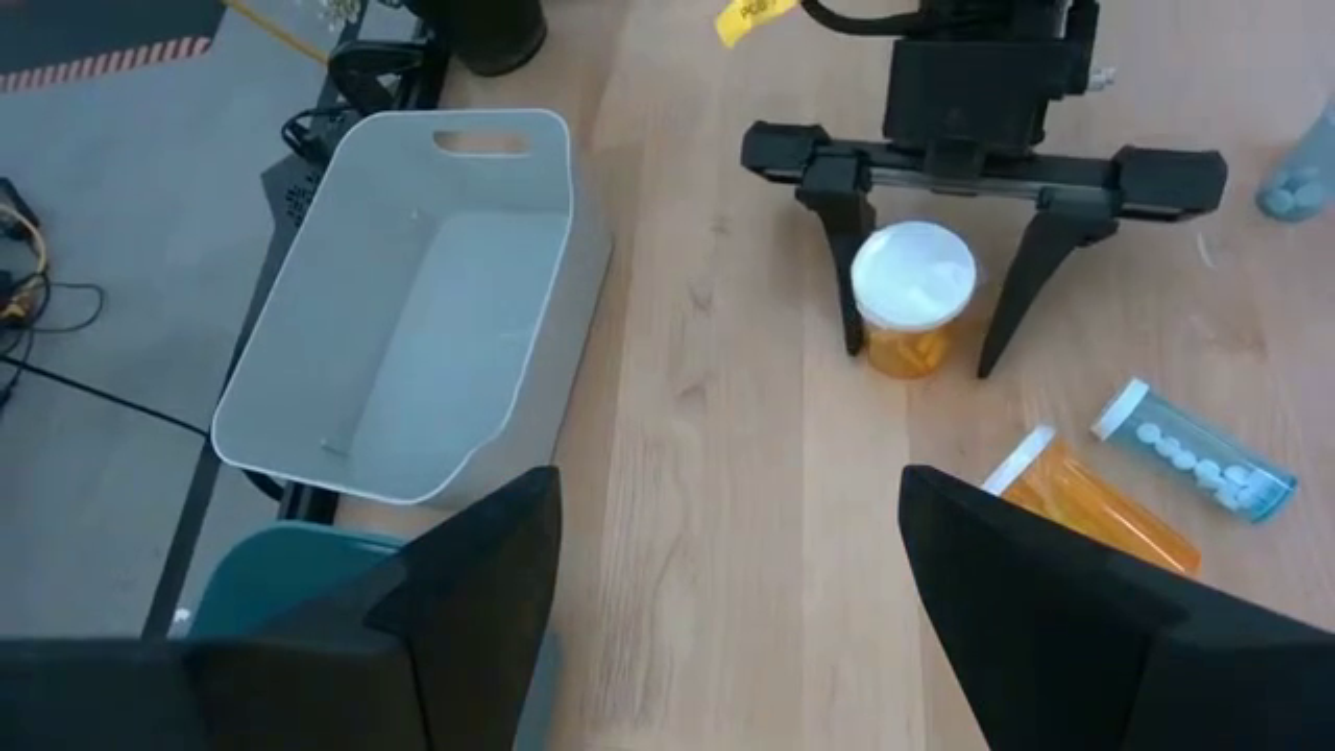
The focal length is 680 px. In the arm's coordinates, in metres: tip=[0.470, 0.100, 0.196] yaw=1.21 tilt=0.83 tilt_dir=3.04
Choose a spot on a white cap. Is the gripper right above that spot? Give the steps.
White cap: pixel (914, 270)
Spot straight below the gripper: (829, 625)
Error right in the image ~ 0.049 m
Error up in the image ~ 0.120 m
Image right, in the arm's axes = (cos(yaw), sin(yaw)) = (cos(1.21), sin(1.21)) = (0.353, 0.936)
Image up, in the arm's axes = (-sin(yaw), cos(yaw)) = (-0.936, 0.353)
Move = error right * image right + error up * image up = 0.049 * (0.353, 0.936) + 0.120 * (-0.936, 0.353) = (-0.095, 0.088) m
Target = tip + move = (0.470, 0.100) + (-0.095, 0.088) = (0.375, 0.188) m
Length of the move = sqrt((-0.095)**2 + 0.088**2) = 0.129 m
Lined up (within 0.02 m)? 0.129 >= 0.02, so no
